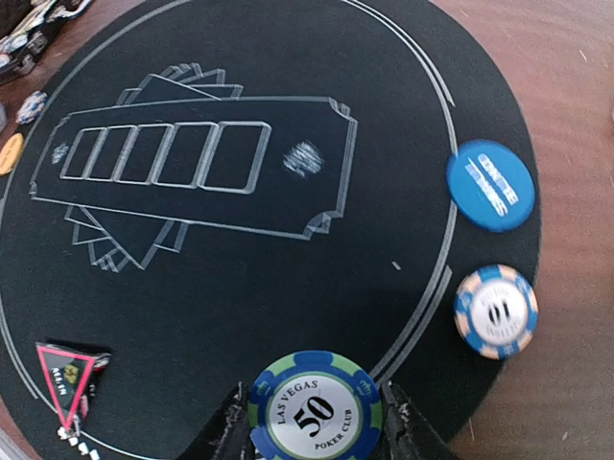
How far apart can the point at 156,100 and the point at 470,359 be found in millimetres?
258

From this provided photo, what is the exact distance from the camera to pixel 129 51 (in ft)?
0.81

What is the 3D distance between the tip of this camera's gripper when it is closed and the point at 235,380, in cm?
6.6

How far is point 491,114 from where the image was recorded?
0.538 feet

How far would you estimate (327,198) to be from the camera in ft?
0.54

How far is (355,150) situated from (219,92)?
105mm

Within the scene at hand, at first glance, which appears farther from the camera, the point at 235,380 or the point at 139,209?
the point at 139,209

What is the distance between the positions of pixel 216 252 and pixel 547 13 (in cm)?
32.7

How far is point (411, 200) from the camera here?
0.16m

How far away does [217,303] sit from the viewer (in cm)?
15.6

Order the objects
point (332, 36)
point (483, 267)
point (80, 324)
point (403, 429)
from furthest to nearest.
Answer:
point (332, 36)
point (80, 324)
point (483, 267)
point (403, 429)

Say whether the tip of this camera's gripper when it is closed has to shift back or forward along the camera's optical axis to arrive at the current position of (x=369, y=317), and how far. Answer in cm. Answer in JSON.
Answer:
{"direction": "forward", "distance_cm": 5.0}

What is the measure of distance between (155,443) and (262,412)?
109 mm

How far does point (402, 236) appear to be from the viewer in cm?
15.1

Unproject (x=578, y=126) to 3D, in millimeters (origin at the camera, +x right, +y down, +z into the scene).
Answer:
(174, -66, 155)

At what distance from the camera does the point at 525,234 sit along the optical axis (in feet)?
0.46

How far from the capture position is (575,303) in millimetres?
126

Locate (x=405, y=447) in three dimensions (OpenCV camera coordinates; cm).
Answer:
(2.2, 5.2, 6.3)

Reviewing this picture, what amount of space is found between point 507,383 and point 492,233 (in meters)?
0.07

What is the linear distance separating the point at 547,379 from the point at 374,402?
10.7 centimetres

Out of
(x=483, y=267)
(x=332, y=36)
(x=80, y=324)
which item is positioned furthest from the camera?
(x=332, y=36)

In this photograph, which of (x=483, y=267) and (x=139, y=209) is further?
(x=139, y=209)

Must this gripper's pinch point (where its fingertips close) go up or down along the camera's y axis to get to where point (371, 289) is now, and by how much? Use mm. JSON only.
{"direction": "up", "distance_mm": 26}

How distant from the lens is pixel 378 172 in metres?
0.16

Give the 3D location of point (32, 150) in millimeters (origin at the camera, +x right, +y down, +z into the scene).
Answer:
(-277, -76, 233)

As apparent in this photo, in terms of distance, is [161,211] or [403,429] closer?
[403,429]

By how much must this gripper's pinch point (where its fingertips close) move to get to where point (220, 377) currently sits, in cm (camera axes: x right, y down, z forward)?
(-4.6, 1.8, 5.1)
